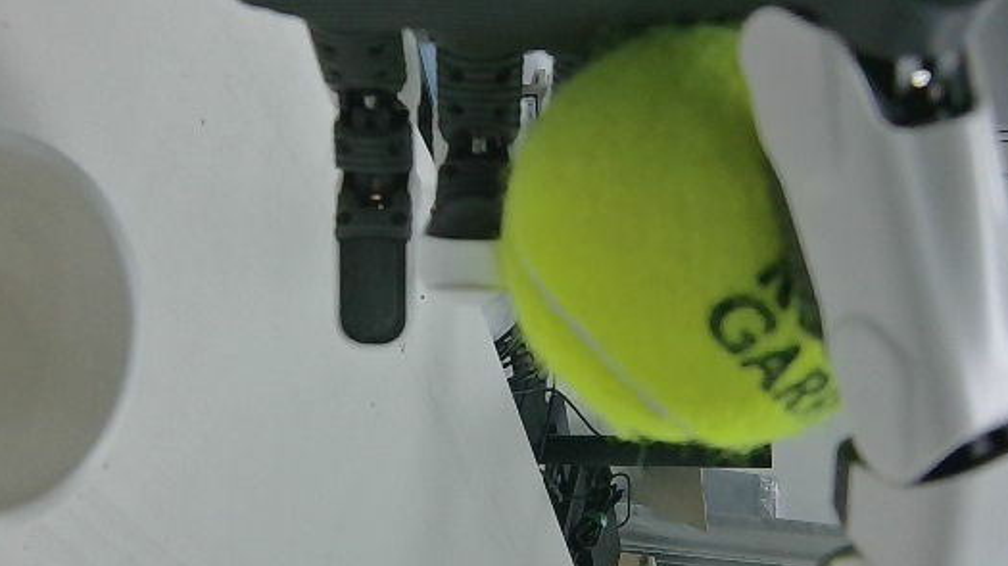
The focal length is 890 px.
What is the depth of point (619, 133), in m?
0.106
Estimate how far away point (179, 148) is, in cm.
42.1
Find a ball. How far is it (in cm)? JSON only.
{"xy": [657, 275], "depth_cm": 10.4}
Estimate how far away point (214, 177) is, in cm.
44.6
